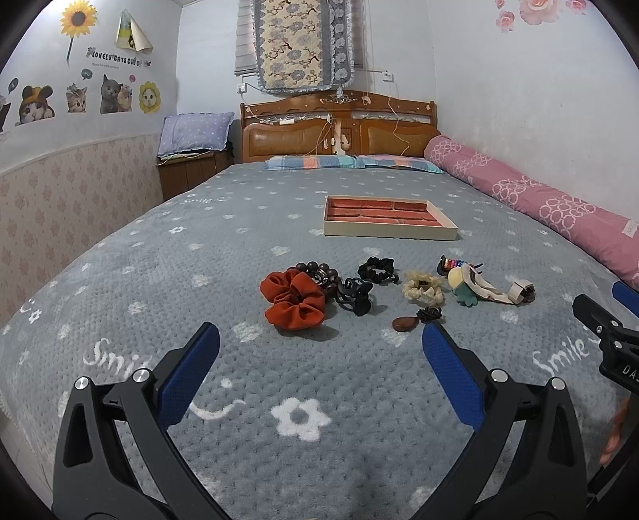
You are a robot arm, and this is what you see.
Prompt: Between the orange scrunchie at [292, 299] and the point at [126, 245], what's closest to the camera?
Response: The orange scrunchie at [292, 299].

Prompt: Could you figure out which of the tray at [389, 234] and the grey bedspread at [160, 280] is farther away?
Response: The tray.

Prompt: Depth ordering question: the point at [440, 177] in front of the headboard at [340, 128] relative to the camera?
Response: Yes.

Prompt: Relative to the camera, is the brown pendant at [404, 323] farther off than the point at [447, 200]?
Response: No.

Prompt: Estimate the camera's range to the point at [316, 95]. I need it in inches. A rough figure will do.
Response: About 73 inches.

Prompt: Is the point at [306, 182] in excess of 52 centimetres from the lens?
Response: Yes.

